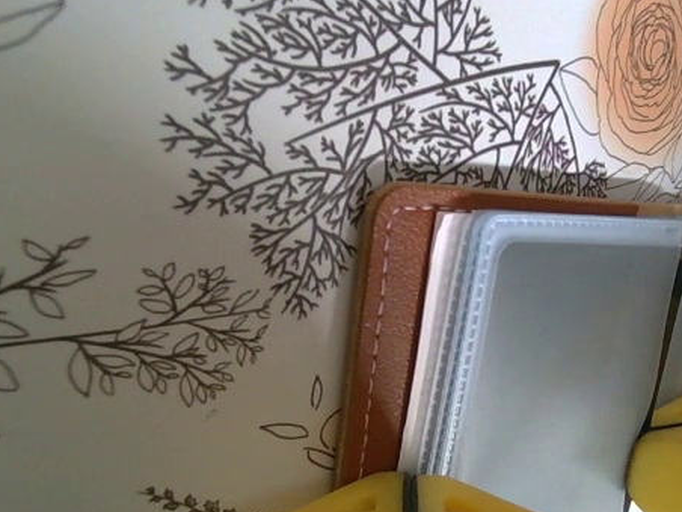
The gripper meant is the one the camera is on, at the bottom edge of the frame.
sideways + vertical offset from gripper axis to the brown card holder at pixel (402,210)
(in inches) Number only. Count right and down as positive. -0.1, -1.8
